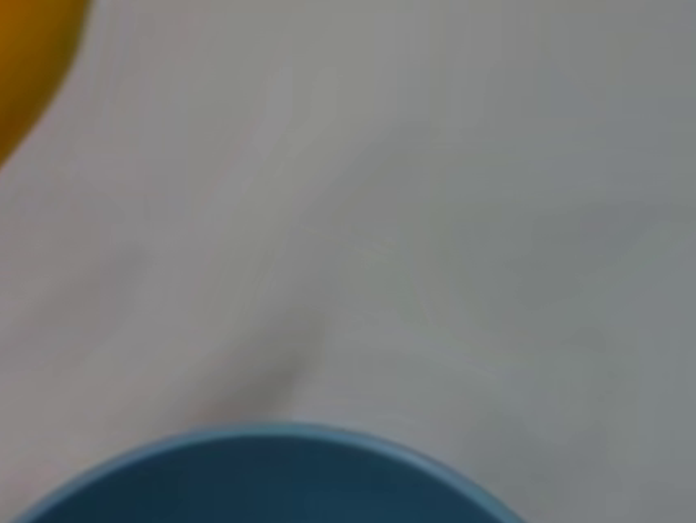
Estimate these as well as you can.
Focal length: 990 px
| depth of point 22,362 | 39cm |
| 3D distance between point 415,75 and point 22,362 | 19cm |
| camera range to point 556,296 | 33cm |
